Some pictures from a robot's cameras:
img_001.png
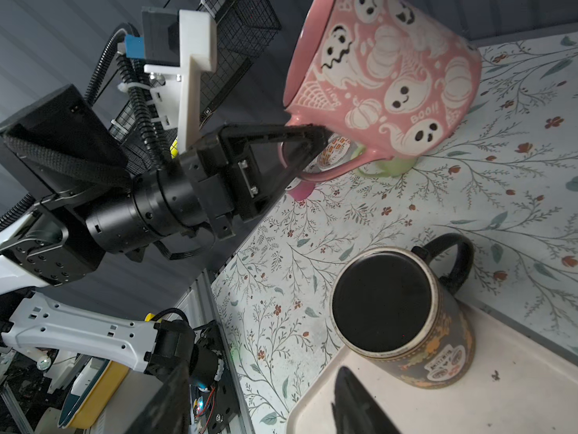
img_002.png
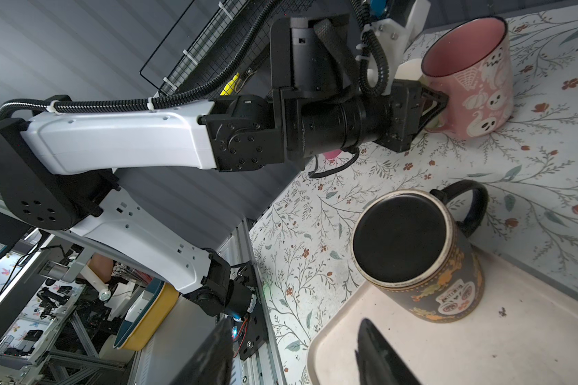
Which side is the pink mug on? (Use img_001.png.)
Right.

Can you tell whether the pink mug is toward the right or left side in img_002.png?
Right.

